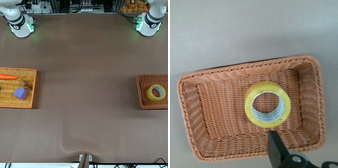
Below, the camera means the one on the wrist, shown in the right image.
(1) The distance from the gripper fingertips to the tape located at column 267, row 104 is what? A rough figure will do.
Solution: ~34 centimeters
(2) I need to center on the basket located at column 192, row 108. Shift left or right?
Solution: left
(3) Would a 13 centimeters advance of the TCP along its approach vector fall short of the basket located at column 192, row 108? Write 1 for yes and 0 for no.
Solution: 1
